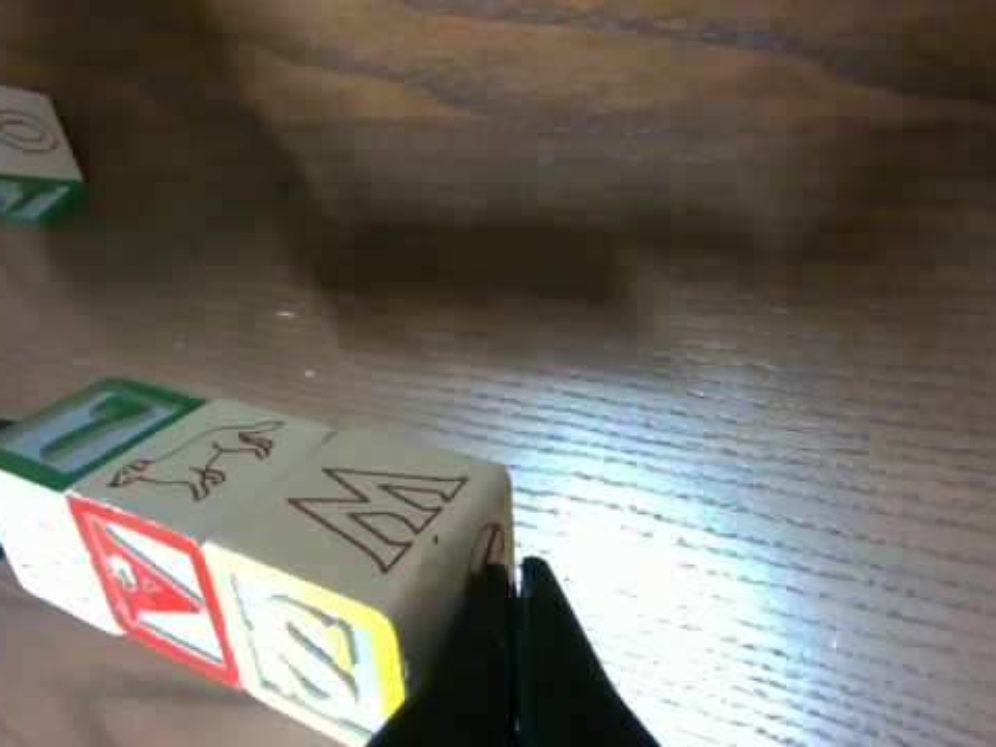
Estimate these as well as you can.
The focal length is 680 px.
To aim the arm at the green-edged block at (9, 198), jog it 0.148 m left and 0.035 m up.
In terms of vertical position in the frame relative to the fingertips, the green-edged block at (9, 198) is further up.
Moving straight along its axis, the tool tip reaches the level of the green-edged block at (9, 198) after 0.132 m.
